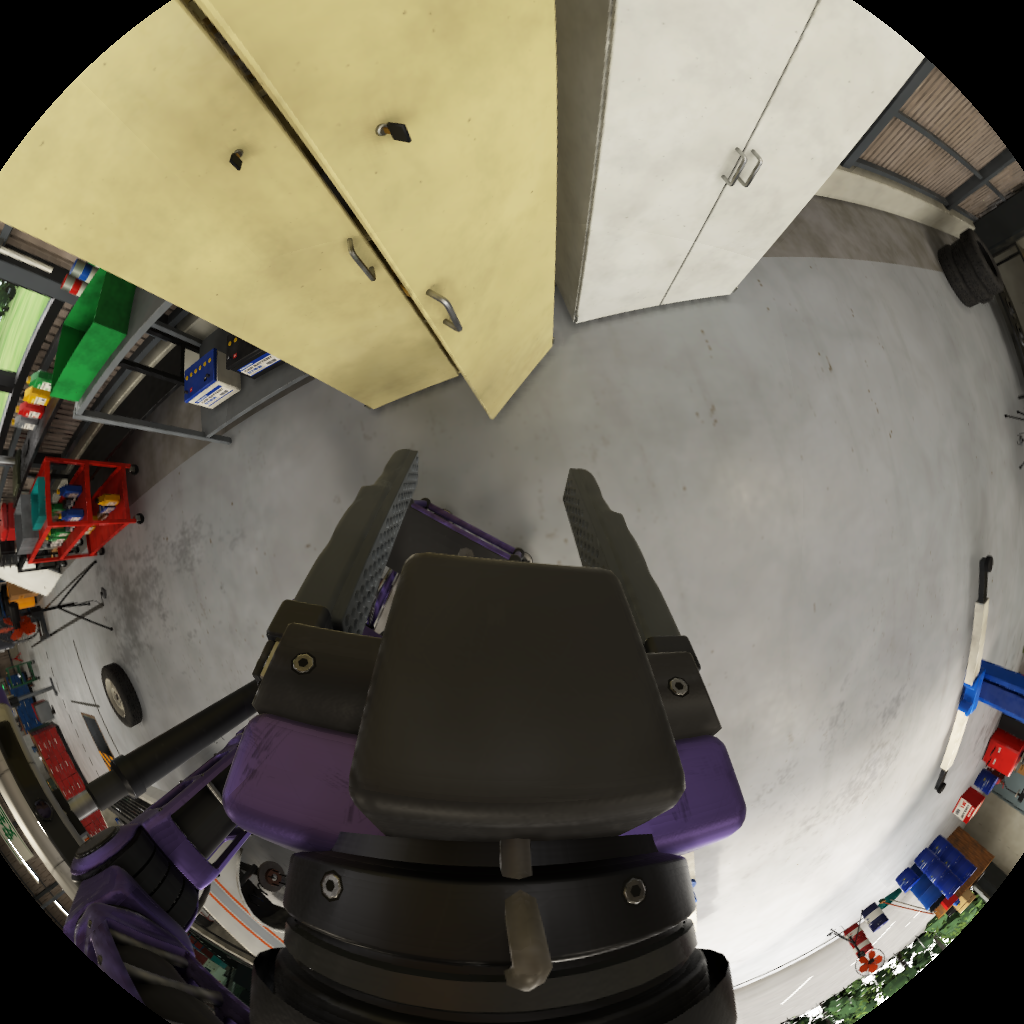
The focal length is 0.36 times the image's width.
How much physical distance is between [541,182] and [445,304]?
324 mm

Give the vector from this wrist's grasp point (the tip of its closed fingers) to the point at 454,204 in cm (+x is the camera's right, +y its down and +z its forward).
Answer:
(-7.4, -42.6, 23.3)

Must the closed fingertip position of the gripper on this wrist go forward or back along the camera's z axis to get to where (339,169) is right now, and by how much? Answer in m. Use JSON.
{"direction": "forward", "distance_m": 0.060}

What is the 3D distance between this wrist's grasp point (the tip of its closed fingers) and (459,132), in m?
0.477

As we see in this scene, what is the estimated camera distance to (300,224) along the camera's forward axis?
0.441 metres

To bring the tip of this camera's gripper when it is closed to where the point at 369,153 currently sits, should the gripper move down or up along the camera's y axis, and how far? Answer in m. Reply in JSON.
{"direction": "up", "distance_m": 0.356}

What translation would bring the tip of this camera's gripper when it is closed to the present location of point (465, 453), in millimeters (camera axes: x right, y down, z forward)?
(-176, -216, 1286)

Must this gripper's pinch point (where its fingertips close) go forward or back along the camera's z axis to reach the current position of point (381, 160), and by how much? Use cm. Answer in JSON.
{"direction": "forward", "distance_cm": 8.6}

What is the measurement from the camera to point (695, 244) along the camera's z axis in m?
0.901

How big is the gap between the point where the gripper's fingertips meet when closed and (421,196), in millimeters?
439

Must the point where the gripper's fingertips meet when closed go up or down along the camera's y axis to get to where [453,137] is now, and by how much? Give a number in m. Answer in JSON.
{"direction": "up", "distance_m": 0.449}

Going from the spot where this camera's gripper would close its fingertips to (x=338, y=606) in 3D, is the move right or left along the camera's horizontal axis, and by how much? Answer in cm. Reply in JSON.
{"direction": "left", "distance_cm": 3.2}

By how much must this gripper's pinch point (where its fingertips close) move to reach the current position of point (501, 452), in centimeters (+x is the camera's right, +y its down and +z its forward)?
(-3.2, -21.7, 127.4)

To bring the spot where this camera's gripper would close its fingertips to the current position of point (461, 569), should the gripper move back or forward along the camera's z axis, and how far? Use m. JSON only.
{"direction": "back", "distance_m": 0.120}

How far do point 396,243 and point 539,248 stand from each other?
1.501 feet

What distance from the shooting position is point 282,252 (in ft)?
1.590

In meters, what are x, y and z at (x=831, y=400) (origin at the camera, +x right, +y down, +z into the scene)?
(1.582, -0.552, 1.295)

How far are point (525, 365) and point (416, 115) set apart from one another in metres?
1.069

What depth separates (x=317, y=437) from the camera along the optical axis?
151.2 centimetres

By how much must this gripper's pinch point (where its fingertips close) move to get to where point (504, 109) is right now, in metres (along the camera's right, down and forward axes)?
(-0.001, -0.530, 0.121)
